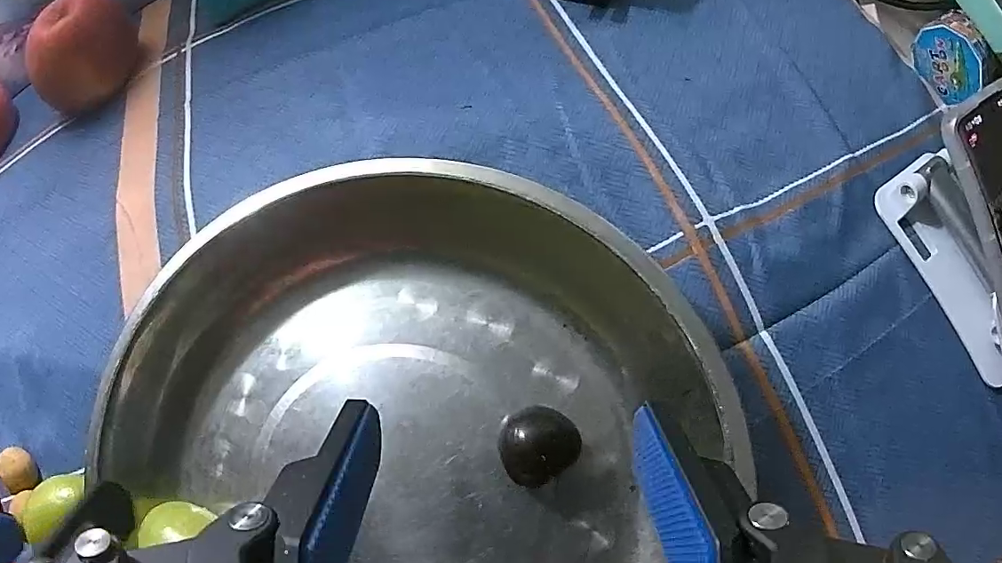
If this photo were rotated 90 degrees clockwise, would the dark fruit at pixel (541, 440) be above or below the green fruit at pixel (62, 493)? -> below
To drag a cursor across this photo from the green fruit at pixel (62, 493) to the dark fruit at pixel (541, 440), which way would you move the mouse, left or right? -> right
